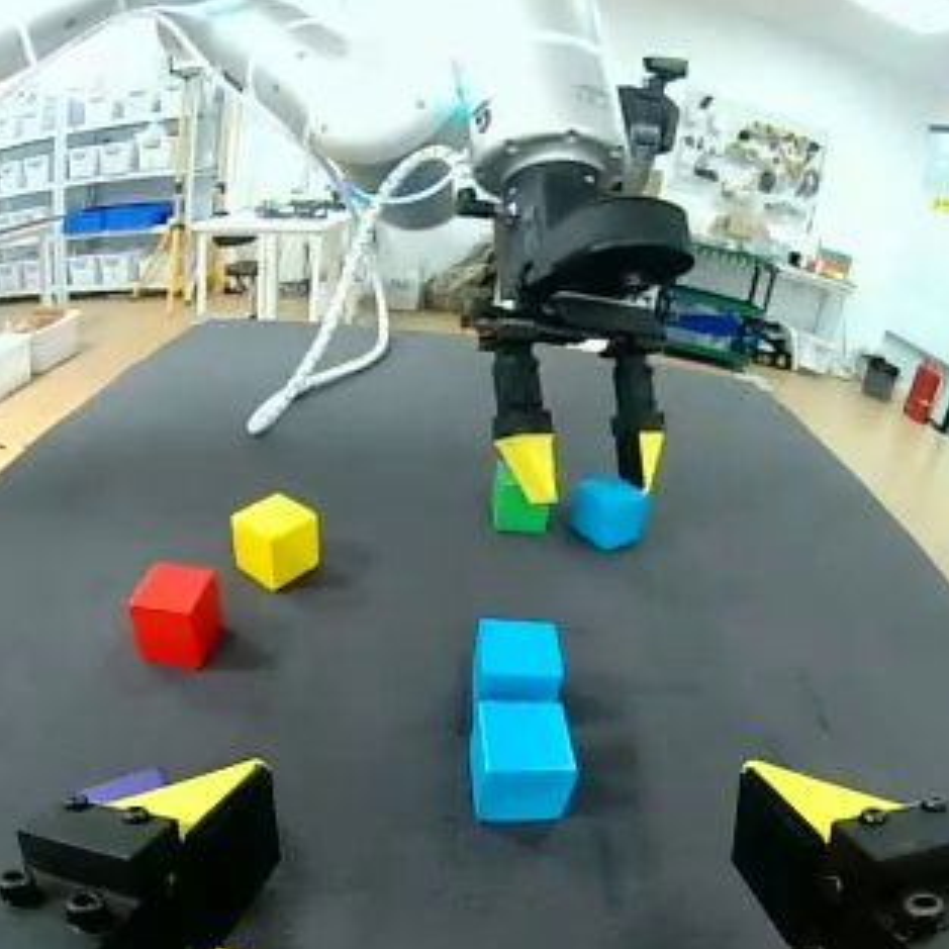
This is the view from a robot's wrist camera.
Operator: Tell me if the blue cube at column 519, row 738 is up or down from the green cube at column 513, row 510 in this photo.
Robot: Down.
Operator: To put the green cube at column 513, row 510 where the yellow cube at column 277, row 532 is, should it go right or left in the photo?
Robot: Left.
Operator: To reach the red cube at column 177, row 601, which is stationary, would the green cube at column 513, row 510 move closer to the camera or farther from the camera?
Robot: Closer.
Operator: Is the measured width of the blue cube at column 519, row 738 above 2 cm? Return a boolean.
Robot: True
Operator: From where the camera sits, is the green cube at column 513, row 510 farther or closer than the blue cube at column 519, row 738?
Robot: Farther.
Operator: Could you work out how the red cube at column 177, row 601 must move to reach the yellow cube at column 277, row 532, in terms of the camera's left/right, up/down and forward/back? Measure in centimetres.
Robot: Right: 2.4 cm / up: 2.8 cm / forward: 5.1 cm.
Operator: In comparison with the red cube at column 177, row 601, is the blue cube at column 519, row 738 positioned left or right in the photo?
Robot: Right.
